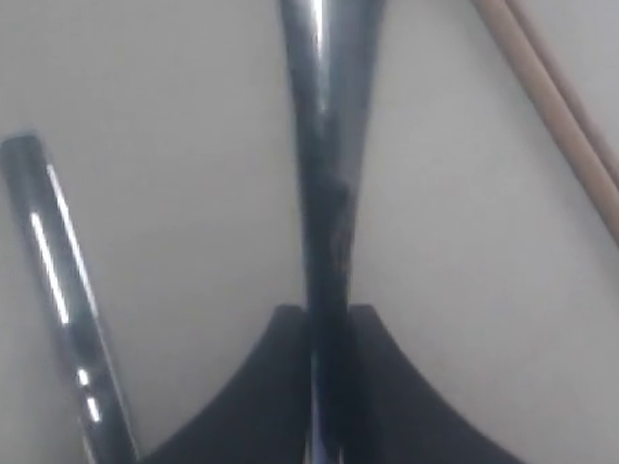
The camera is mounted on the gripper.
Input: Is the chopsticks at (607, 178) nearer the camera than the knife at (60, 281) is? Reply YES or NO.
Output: NO.
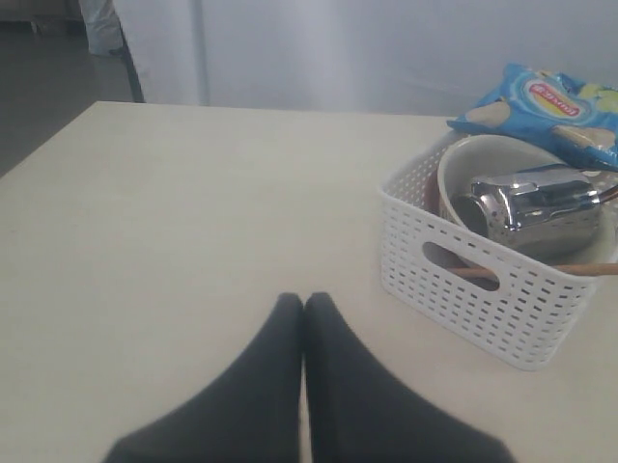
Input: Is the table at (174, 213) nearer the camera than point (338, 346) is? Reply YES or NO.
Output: NO.
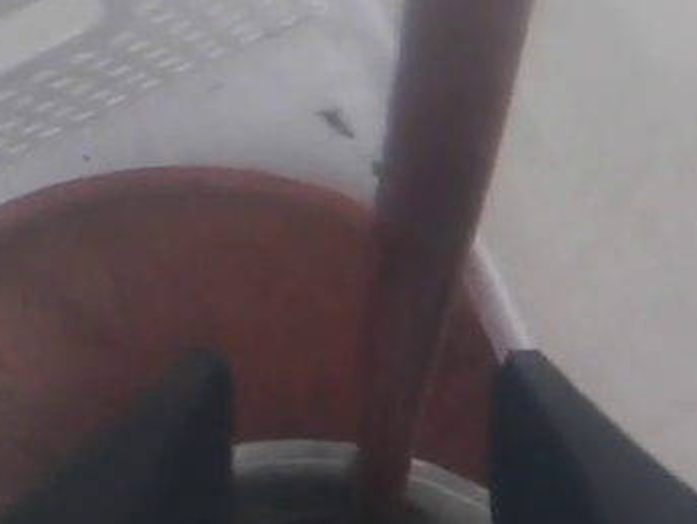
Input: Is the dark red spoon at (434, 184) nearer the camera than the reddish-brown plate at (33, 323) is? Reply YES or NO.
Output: NO.
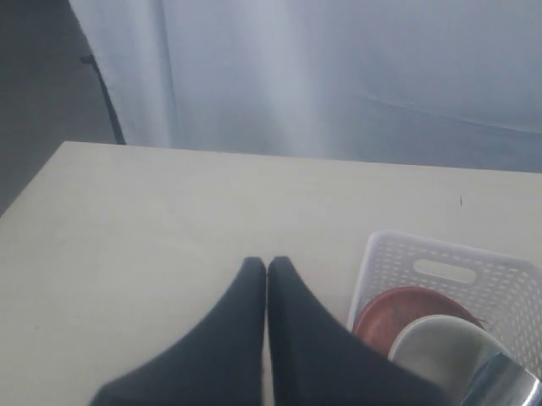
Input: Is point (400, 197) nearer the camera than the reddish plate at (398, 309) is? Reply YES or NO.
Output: NO.
